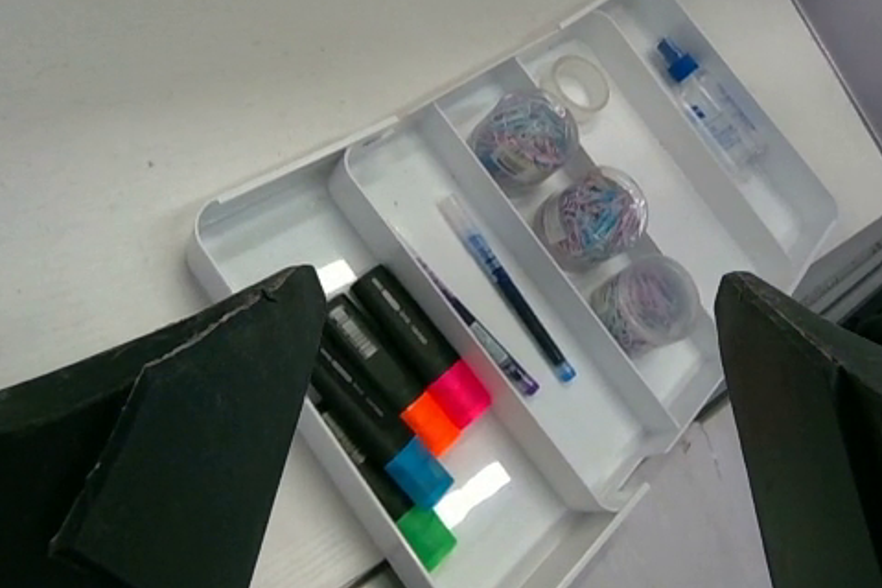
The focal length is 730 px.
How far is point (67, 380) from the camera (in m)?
0.09
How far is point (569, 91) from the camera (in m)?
0.56
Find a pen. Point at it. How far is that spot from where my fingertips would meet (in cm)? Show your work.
Where the fingertips would meet: at (516, 286), depth ≈ 14.9 cm
Pen: at (455, 214), depth ≈ 46.8 cm
Ahead = object depth - fingertip depth = 46.8 - 14.9 = 31.9 cm
Right of the fingertips ≈ -5.1 cm
Down from the fingertips ≈ -1.0 cm
Total distance = √(ahead² + right² + down²) = √(31.9² + (-5.1)² + (-1.0)²) = 32.3 cm
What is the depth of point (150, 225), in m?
0.38
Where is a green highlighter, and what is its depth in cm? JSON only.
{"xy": [418, 524], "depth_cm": 37.3}
